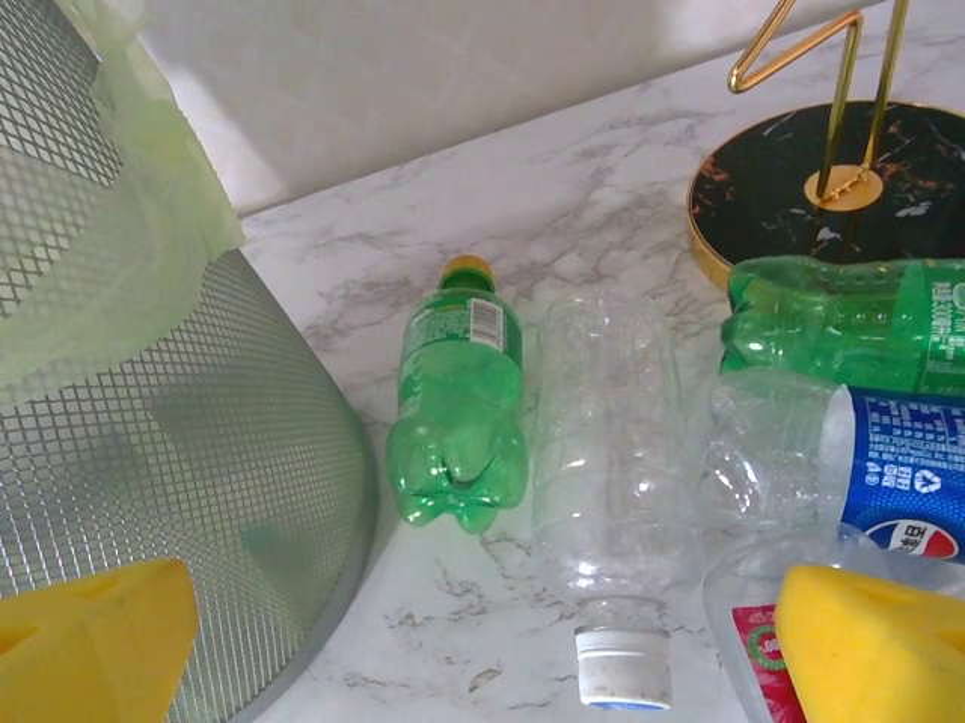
Input: Working left-to-right across the frame, which of the red-label bottle at <750, 640> and the green bottle at <457, 407> gets handled last, the green bottle at <457, 407> or the red-label bottle at <750, 640>?
Output: The red-label bottle.
Input: Mirror the photo across its vertical centre line. From the green bottle at <457, 407>, which way is the white-cap bottle at <608, 482> now, right or left?
Output: Left.
Input: If I nudge the white-cap bottle at <608, 482> away from the crushed blue-label bottle at <890, 467>, which way does it travel in the photo, right or left?
Output: Left.
